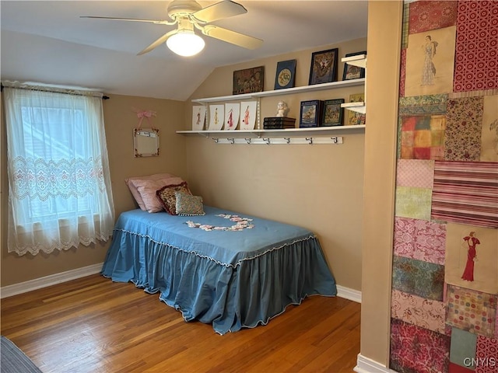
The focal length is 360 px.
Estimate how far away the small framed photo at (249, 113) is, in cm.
395.9
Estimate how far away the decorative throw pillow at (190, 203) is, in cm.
397.3
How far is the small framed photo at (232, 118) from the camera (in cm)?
413.3
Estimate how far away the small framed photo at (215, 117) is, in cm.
431.2
